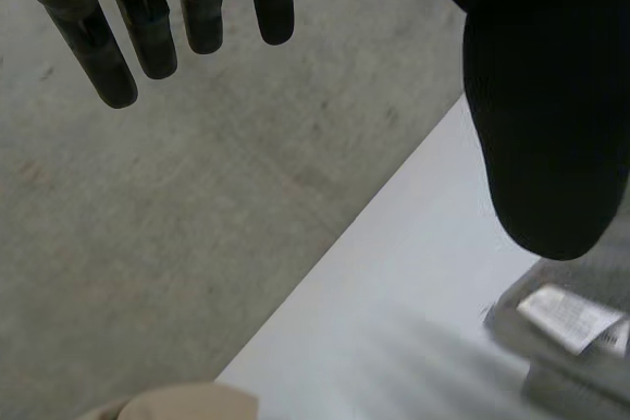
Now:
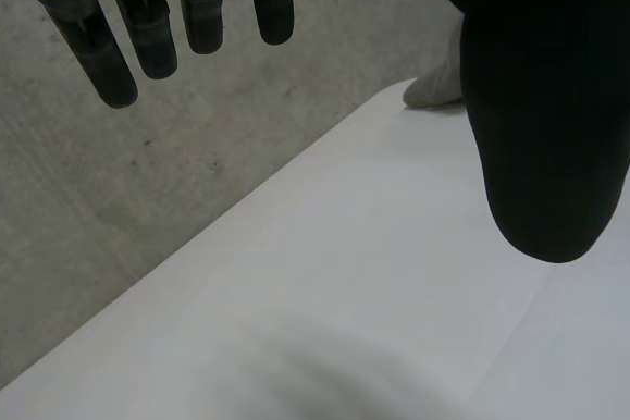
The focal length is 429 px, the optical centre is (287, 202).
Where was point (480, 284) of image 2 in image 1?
out of view
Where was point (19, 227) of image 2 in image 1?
[237, 201]
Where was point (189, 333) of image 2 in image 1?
[417, 264]
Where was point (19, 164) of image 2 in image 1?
[226, 148]
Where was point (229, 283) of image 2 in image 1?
[441, 215]
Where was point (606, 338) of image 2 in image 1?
out of view
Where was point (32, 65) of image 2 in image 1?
[219, 60]
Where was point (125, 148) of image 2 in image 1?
[306, 114]
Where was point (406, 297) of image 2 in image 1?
out of view
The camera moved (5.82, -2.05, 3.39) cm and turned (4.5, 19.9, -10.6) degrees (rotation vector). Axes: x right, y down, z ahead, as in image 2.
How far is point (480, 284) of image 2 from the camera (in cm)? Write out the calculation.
Same point in image 1: out of view, so can't triangulate
Depth ≈ 29.1 cm
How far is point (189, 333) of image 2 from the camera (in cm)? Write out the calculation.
Same point in image 1: (417, 264)
Lens distortion: small
Corrected for the turn = (417, 264) rotated by (-4.5, -19.9, 10.6) degrees = (249, 305)
Shift in x = 249 − 189 = 60 px
Pixels from centre = 249 − 287 = -38 px
Depth = (focal length × move right − pixels from centre × move ahead) ÷ shift = (429 × 5.82 − (-38) × 3.39) ÷ 60 = (2496.78 − (-128.82)) ÷ 60 = 2625.6 ÷ 60 = 43.8 cm
